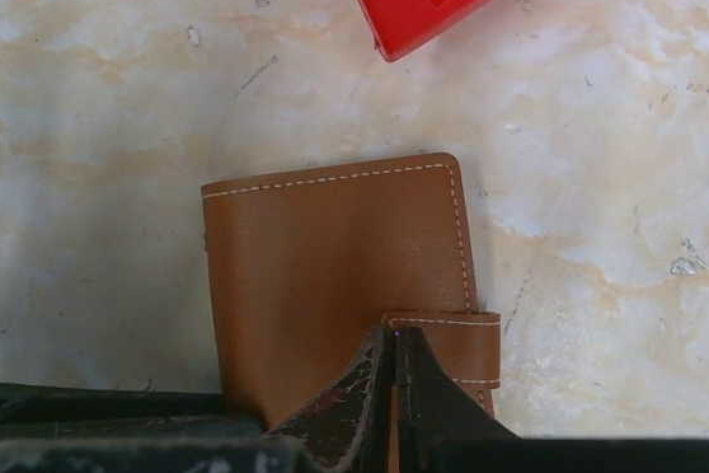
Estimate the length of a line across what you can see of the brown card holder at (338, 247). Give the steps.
True span ~ 7.8 cm
Edge pixels: (213, 306), (473, 282)
Apparent span = sqrt((473 - 213)**2 + (306 - 282)**2) = 261 px
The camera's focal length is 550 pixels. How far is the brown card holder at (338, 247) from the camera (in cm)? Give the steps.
Distance from the camera = focal length * true span / apparent span = 550 * 7.8 / 261 = 16.4 cm
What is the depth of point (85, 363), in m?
0.168
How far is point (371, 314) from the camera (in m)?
0.160
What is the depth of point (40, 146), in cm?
16.4
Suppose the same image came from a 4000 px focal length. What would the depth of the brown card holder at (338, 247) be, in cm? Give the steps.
Distance from the camera = focal length * true span / apparent span = 4000 * 7.8 / 261 = 119.5 cm
